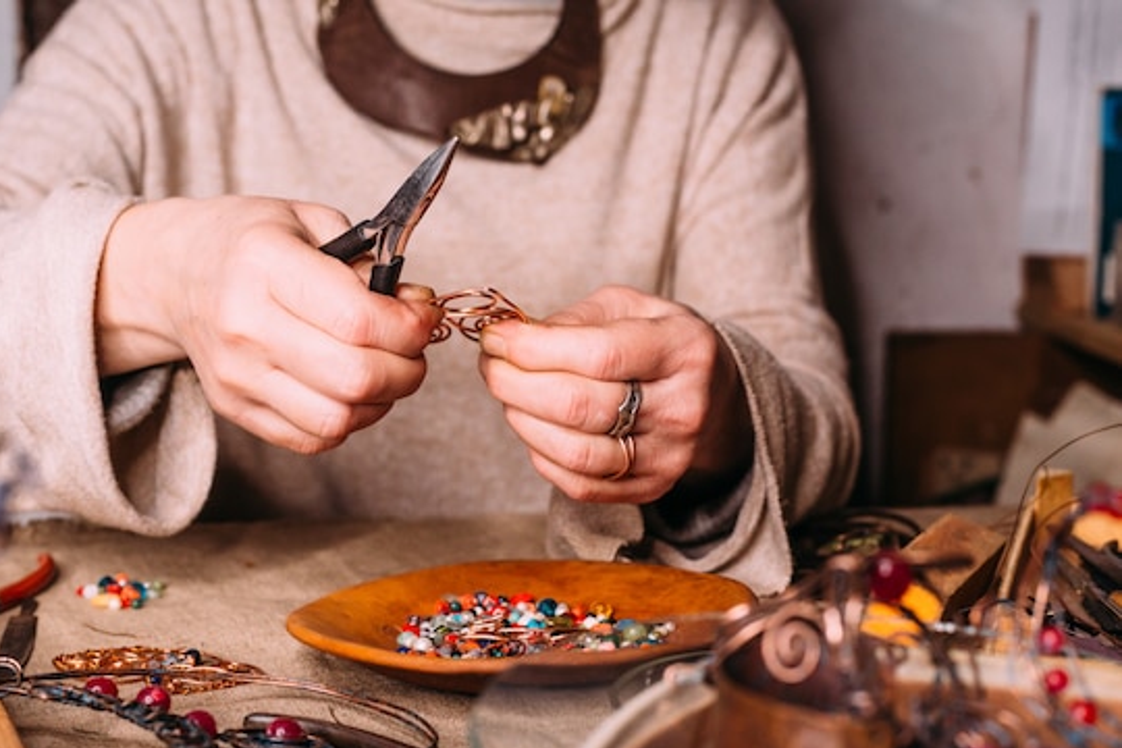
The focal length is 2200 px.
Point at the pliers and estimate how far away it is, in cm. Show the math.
Pixel: (393, 223)
Edge pixels: (368, 287), (456, 140)
Size in pixels = √((456 − 368)² + (287 − 140)²) = 171 px
Real size ≈ 6.5 cm
Distance from the camera = focal length × real size ÷ size in pixels = 2200 × 6.5 ÷ 171 = 83.6 cm
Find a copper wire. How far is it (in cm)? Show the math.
Pixel: (474, 312)
Edge pixels: (431, 333), (520, 308)
Size in pixels = √((520 − 431)² + (333 − 308)²) = 92 px
Real size ≈ 3.8 cm
Distance from the camera = focal length × real size ÷ size in pixels = 2200 × 3.8 ÷ 92 = 90.9 cm
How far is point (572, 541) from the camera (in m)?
0.97
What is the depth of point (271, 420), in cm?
89.2
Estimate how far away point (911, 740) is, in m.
0.64
